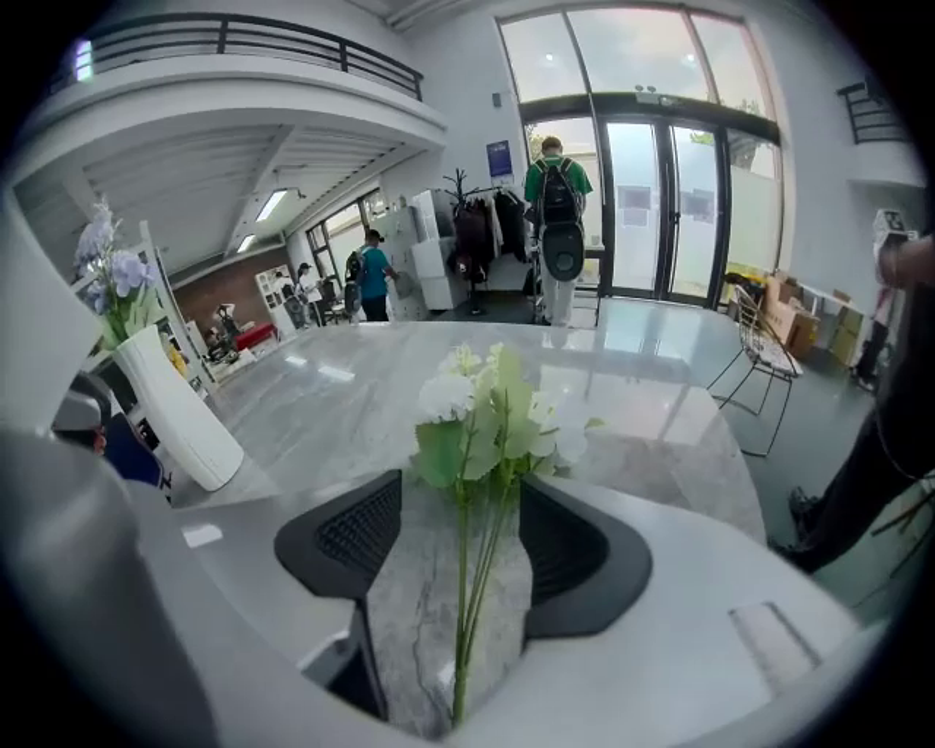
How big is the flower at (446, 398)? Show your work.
Actual size: about 3.2 cm
Opposite edges: (446, 374), (446, 420)
Size in the image = 420 - 374 = 46 px
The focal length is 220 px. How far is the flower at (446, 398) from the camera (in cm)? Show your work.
Distance = focal length * actual size / size in the image = 220 * 3.2 / 46 = 15.3 cm
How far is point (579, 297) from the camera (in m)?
2.663
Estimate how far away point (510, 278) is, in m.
2.911
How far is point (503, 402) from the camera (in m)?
0.139
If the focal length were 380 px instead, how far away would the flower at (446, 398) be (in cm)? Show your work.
Distance = focal length * actual size / size in the image = 380 * 3.2 / 46 = 26.4 cm
